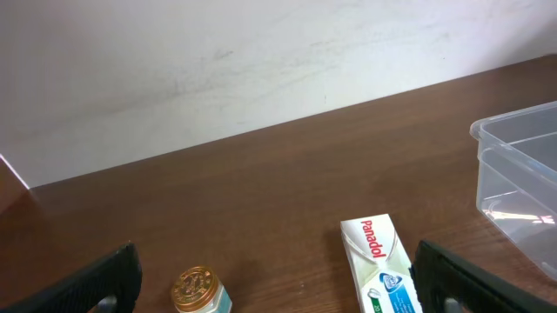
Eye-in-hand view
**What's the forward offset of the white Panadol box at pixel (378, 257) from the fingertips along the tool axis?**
roughly 11.5 centimeters

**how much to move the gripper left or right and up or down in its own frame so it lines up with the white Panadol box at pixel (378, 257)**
8.8 centimeters right, 11.8 centimeters down

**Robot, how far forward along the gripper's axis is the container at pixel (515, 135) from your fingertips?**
roughly 18.8 centimeters

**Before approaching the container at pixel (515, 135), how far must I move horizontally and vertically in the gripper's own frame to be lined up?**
23.4 centimeters right, 3.0 centimeters down

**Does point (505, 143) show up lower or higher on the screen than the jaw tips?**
higher

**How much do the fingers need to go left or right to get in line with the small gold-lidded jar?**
6.7 centimeters left

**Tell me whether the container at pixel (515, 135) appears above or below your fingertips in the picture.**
above

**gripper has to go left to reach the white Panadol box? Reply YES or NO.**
NO

